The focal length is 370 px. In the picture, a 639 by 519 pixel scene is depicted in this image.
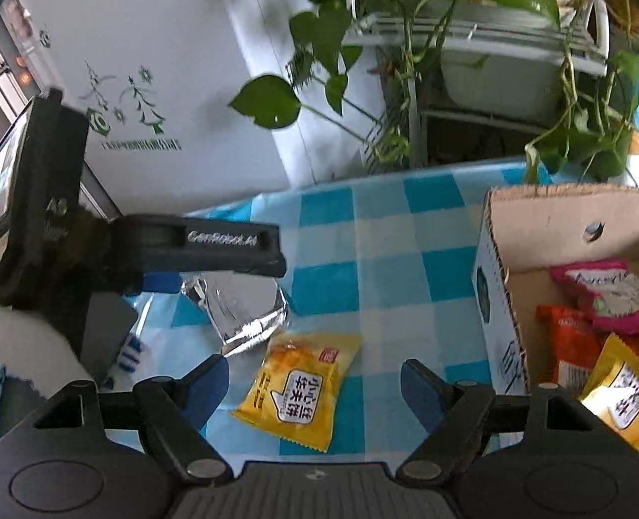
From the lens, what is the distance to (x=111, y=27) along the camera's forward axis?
1.007 ft

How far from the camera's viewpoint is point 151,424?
6.6cm

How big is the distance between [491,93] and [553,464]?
1.842 feet

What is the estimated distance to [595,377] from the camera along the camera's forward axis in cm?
13.9

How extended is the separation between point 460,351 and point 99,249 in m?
0.22

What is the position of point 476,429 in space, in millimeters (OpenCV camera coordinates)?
(32, 35, 66)

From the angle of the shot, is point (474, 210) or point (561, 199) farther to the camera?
point (474, 210)

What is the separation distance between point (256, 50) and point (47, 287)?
0.864 ft

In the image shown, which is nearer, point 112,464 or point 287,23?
point 112,464

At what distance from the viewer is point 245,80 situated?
12.15 inches

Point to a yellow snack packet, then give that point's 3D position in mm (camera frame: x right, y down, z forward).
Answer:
[299,388], at (-13, 82, 228)

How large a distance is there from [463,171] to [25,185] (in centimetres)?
38.6

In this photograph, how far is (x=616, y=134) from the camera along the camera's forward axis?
244 millimetres

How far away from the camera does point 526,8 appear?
16.3cm

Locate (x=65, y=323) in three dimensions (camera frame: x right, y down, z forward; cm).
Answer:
(-11.7, 2.9, 14.2)

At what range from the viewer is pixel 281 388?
23.1 centimetres

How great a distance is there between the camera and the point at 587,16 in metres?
0.20

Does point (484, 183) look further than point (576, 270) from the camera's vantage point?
Yes
